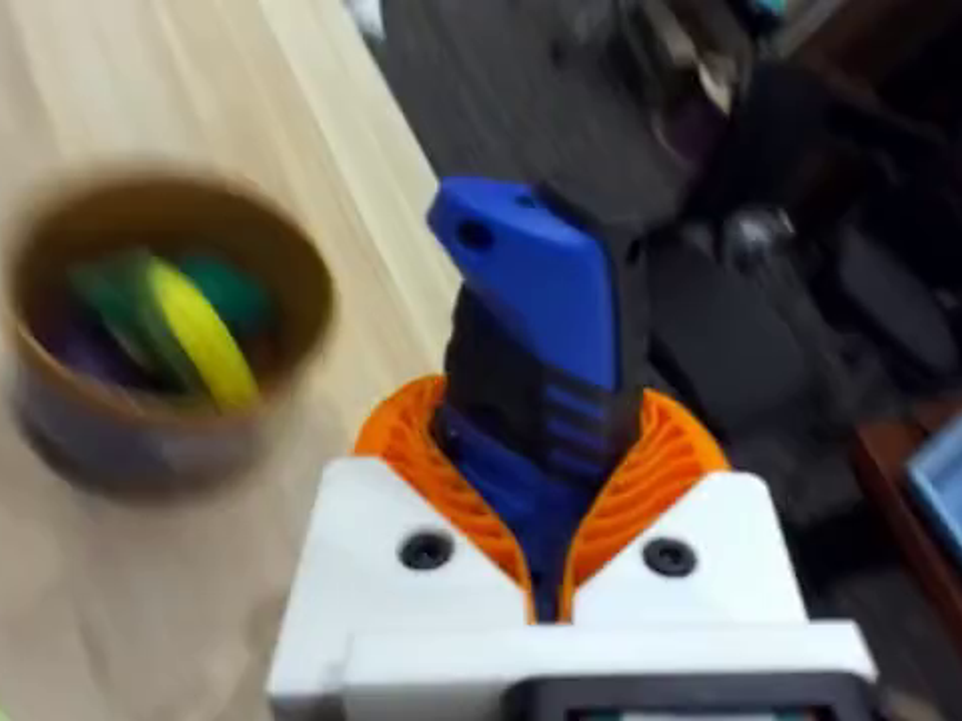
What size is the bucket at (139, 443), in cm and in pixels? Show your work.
Actual size ≈ 15.9 cm
Edge pixels: (168, 175), (168, 493)
Size in pixels = 493 − 175 = 318 px
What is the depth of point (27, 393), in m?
0.324
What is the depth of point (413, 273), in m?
0.542
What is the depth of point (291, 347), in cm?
38.6
